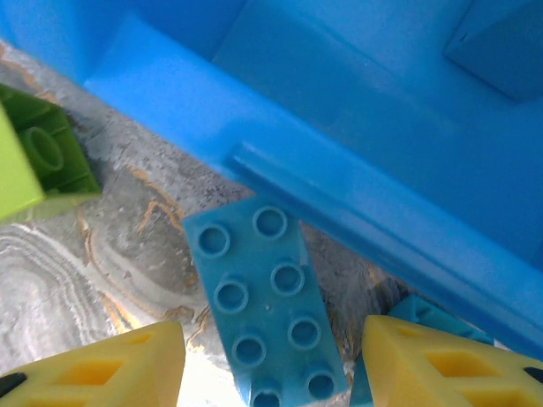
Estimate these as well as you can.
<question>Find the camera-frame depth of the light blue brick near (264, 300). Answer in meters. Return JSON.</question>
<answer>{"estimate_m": 0.096}</answer>
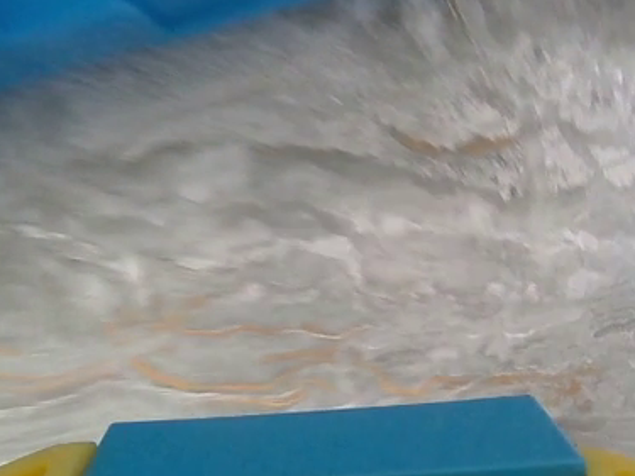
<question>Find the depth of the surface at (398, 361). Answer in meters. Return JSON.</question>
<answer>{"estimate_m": 0.202}</answer>
